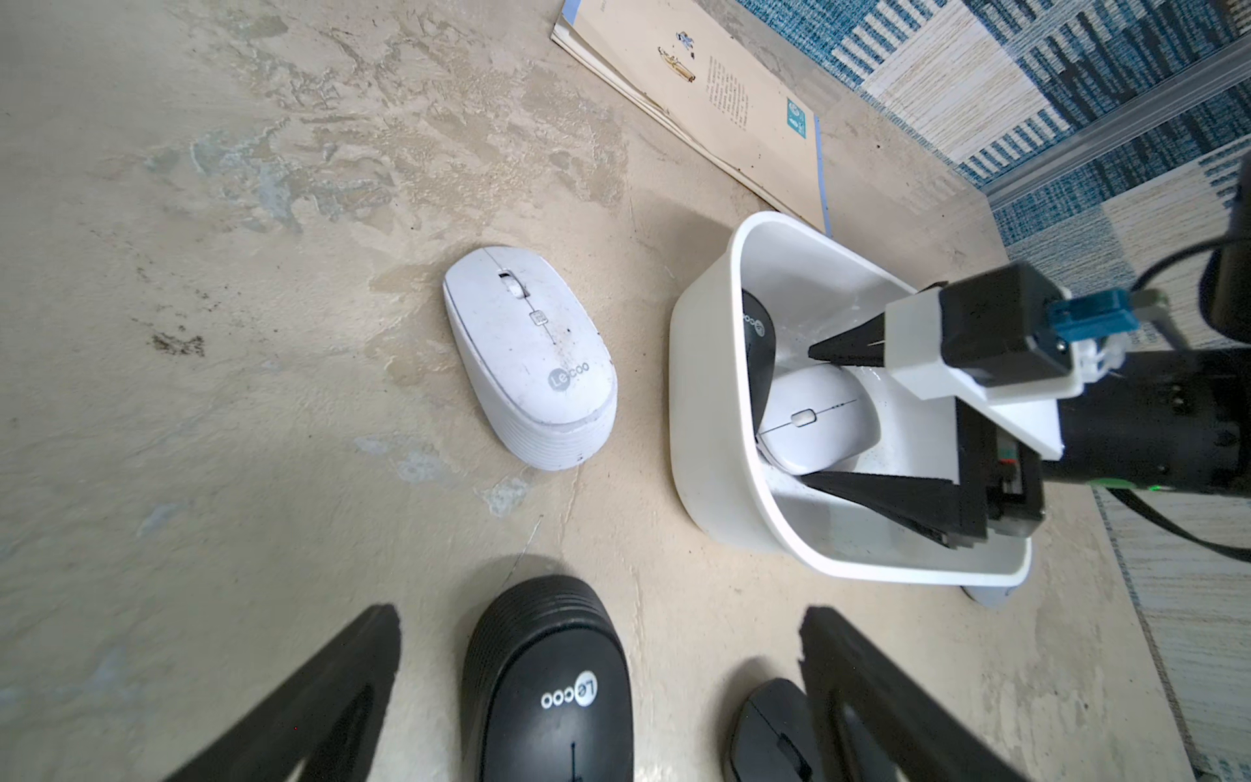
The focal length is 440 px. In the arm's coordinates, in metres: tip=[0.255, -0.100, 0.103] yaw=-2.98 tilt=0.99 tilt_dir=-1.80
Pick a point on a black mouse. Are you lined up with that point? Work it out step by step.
Black mouse: pixel (545, 680)
Spot straight below the gripper: (503, 611)
Error right in the image ≈ 0.011 m
Error up in the image ≈ -0.019 m
Image right, in the arm's axes = (cos(yaw), sin(yaw)) = (cos(-2.98), sin(-2.98)) = (-0.987, -0.161)
Image up, in the arm's axes = (-sin(yaw), cos(yaw)) = (0.161, -0.987)
Move = error right · image right + error up · image up = 0.011 · (-0.987, -0.161) + (-0.019) · (0.161, -0.987) = (-0.014, 0.017) m
New position = tip + move = (0.255, -0.100) + (-0.014, 0.017) = (0.241, -0.083) m
Length of the move = √((-0.014)² + 0.017²) = 0.022 m
Lined up (within 0.02 m)? 0.022 ≥ 0.02, so no
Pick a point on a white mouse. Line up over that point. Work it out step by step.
White mouse: pixel (818, 425)
Spot straight below the gripper: (503, 611)
Error right in the image ≈ 0.173 m
Error up in the image ≈ 0.086 m
Image right, in the arm's axes = (cos(yaw), sin(yaw)) = (cos(-2.98), sin(-2.98)) = (-0.987, -0.161)
Image up, in the arm's axes = (-sin(yaw), cos(yaw)) = (0.161, -0.987)
Move = error right · image right + error up · image up = 0.173 · (-0.987, -0.161) + 0.086 · (0.161, -0.987) = (-0.157, -0.113) m
New position = tip + move = (0.255, -0.100) + (-0.157, -0.113) = (0.098, -0.213) m
Length of the move = √((-0.157)² + (-0.113)²) = 0.193 m
Lined up before moving (within 0.02 m)? 0.193 ≥ 0.02, so no
